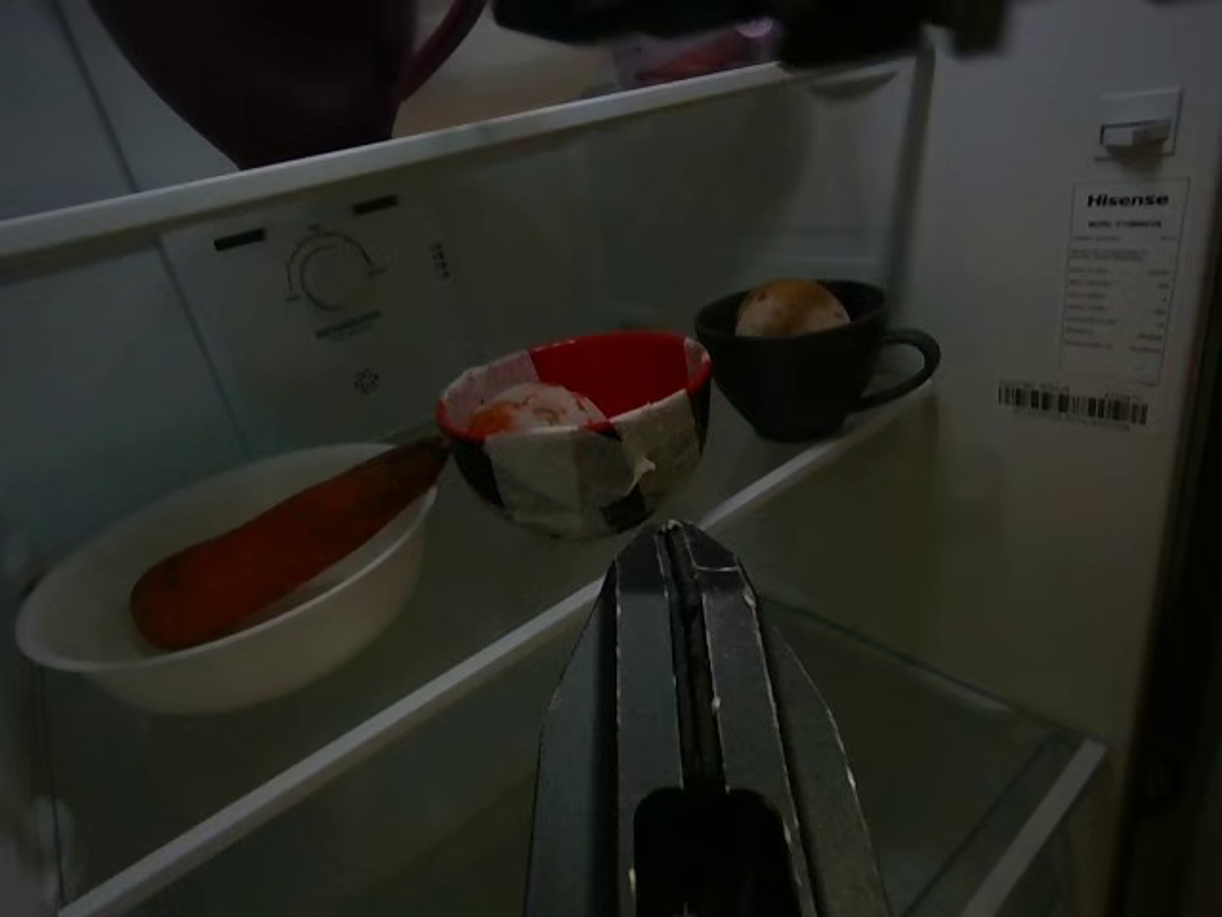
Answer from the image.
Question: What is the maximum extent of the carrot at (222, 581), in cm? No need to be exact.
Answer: Best guess, 13 centimetres.

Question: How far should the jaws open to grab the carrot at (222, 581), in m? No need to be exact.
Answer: The carrot at (222, 581): about 0.03 metres.

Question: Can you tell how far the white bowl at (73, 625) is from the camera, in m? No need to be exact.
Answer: The camera is 0.29 metres from the white bowl at (73, 625).

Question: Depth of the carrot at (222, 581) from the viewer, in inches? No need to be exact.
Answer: The depth is 12 inches.

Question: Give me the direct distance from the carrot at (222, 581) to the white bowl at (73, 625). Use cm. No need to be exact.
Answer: Somewhere around 5 centimetres.

